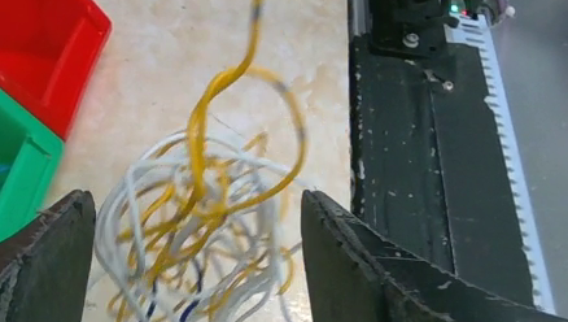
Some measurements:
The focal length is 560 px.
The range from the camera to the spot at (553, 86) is 52.8 centimetres.
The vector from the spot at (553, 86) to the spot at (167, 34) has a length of 34.1 centimetres.
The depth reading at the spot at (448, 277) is 9.7 centimetres.
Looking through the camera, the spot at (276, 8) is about 52.0 centimetres away.
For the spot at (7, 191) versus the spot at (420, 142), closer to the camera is the spot at (7, 191).
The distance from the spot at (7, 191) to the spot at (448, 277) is 29.5 centimetres.
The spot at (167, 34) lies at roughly 47.4 centimetres from the camera.
